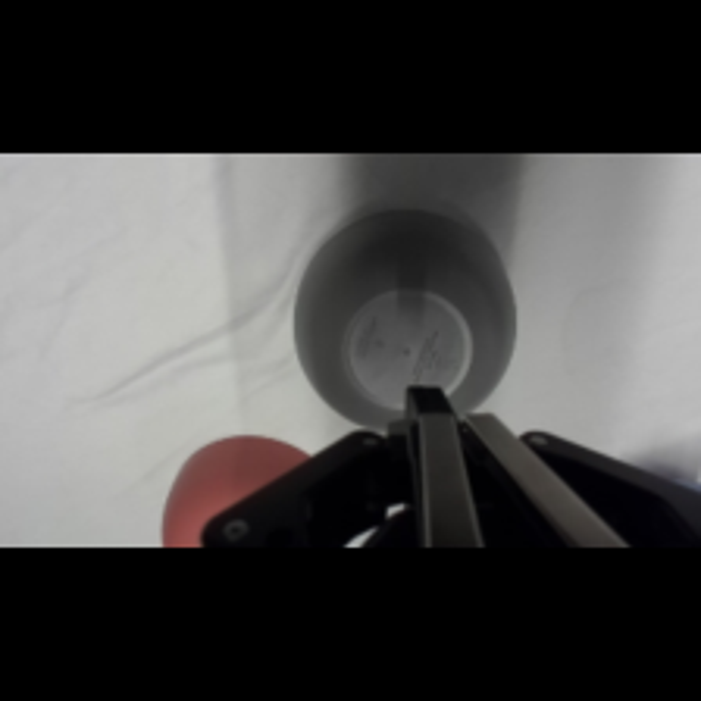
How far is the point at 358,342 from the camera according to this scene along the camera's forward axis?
0.826 feet

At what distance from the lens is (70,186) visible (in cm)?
29.0

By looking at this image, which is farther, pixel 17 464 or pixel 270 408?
pixel 17 464

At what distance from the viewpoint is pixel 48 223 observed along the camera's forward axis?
300 millimetres

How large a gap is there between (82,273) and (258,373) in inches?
6.45

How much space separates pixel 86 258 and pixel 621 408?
464 mm

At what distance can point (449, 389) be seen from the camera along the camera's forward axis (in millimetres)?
260

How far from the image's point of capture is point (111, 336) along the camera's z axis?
12.93 inches

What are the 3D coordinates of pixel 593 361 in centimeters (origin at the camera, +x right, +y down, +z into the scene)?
(19.9, 0.5, 31.2)

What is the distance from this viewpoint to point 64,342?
0.333 metres

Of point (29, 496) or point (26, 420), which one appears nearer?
point (26, 420)

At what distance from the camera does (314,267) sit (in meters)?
0.280

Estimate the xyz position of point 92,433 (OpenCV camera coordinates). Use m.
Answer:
(-0.249, 0.075, 0.362)

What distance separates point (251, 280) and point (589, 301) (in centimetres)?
26.8

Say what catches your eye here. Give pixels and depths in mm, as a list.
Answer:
- grey bowl [405,336]: 248 mm
- red bowl [236,483]: 323 mm

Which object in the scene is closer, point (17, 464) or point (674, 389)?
point (674, 389)

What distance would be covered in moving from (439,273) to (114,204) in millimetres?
253

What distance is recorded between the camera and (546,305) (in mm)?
299
